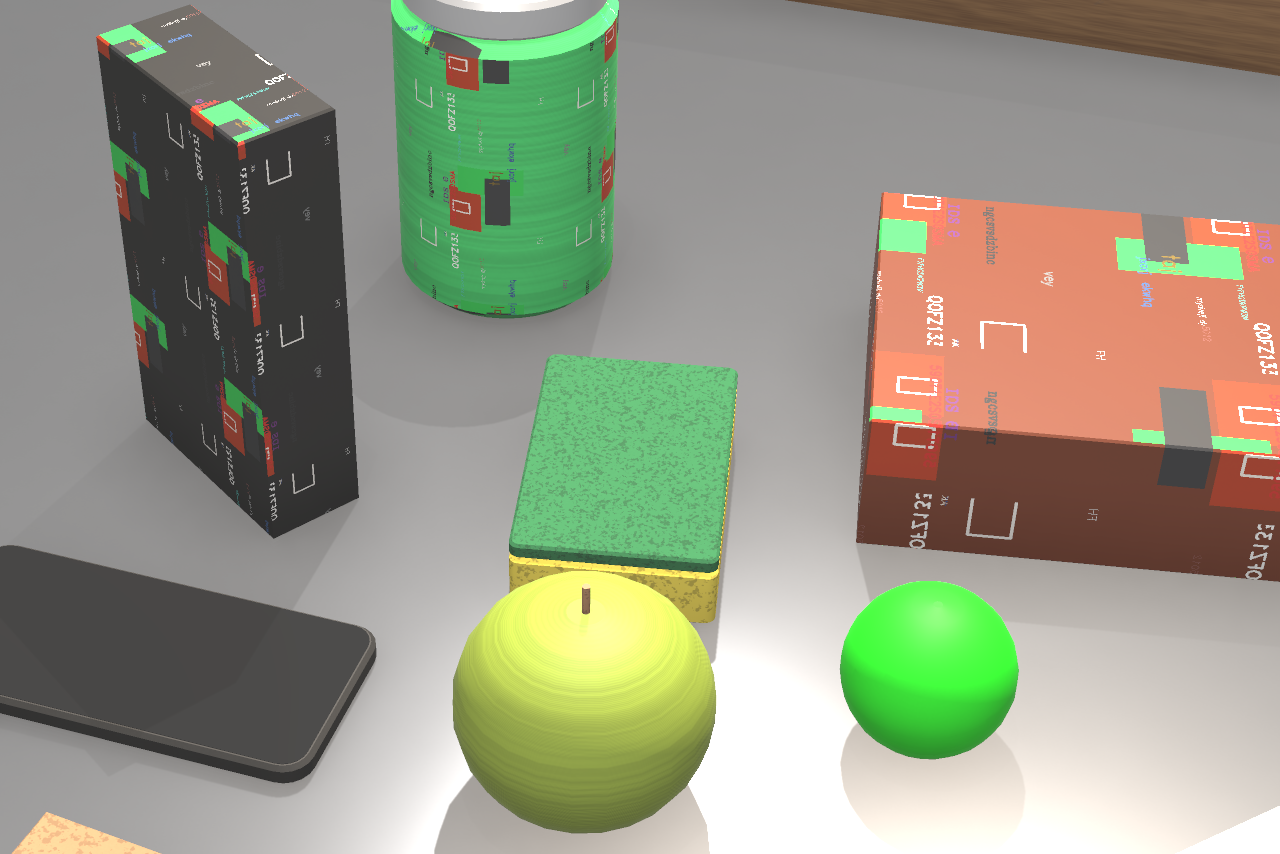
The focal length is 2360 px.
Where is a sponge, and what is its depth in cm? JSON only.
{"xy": [628, 477], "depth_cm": 82.5}
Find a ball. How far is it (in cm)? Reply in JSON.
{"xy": [929, 670], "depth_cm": 72.8}
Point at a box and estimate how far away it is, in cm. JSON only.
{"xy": [234, 263], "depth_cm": 77.3}
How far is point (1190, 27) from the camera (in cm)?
111.5
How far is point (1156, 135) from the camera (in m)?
1.073
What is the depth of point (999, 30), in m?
1.143
